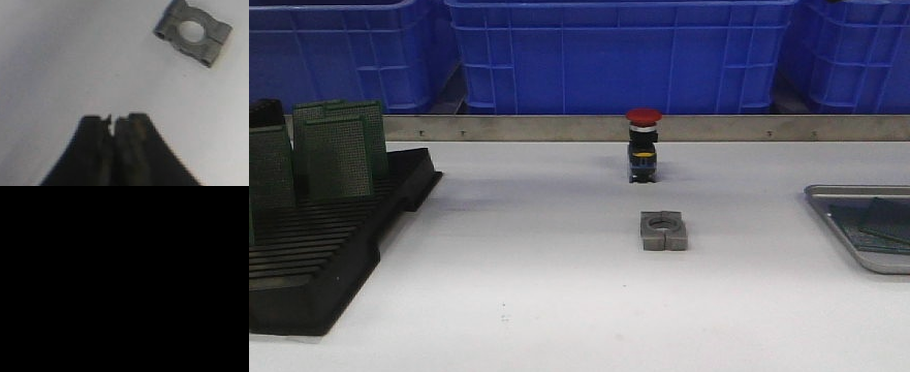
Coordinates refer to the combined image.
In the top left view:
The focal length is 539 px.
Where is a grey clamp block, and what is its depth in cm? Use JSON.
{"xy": [194, 32], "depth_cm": 44.1}
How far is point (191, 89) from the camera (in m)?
0.42
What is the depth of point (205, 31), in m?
0.44
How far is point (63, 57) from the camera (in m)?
0.43
